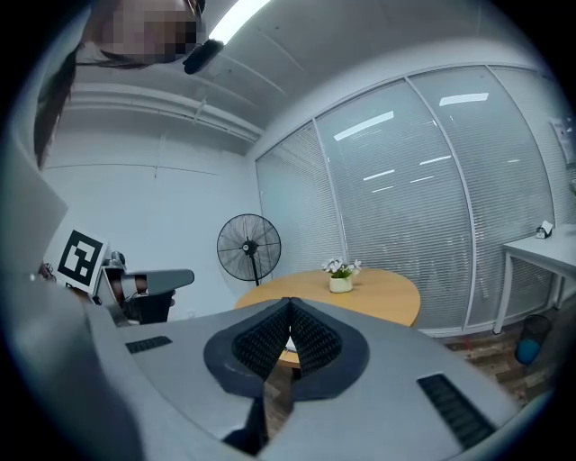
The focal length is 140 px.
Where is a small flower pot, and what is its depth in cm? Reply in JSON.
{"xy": [340, 281], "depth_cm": 66.3}
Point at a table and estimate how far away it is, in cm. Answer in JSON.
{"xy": [379, 293], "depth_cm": 55.2}
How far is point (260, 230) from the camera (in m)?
1.583
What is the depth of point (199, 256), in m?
1.393
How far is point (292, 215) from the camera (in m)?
1.575
